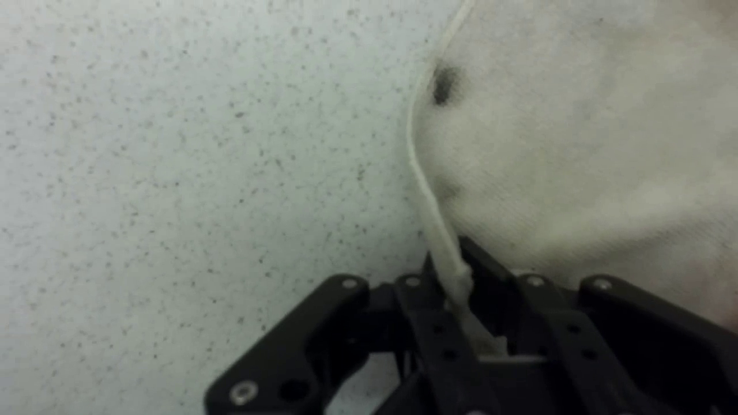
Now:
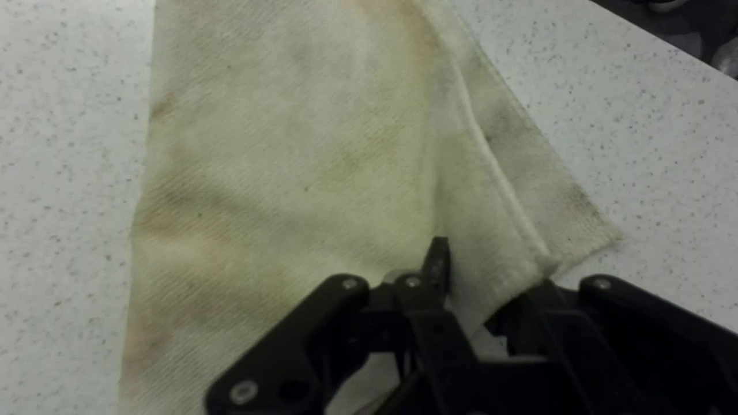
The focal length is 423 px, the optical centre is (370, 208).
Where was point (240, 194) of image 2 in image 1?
out of view
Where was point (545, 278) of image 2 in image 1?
on the gripper
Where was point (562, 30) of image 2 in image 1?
out of view
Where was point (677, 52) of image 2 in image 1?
out of view
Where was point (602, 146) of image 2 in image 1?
out of view
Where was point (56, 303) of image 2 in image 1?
hidden
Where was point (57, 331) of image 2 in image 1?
hidden
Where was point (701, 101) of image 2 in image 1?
out of view
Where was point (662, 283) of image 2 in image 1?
out of view
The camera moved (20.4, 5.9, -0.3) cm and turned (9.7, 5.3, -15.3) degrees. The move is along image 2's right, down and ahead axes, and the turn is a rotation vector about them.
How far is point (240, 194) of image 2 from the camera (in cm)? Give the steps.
Match in image 1: out of view, so can't triangulate
Depth ≈ 17.8 cm
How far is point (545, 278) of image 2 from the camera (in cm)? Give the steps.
Match in image 1: it moves with the camera, so can't triangulate
Depth ≈ 12.9 cm
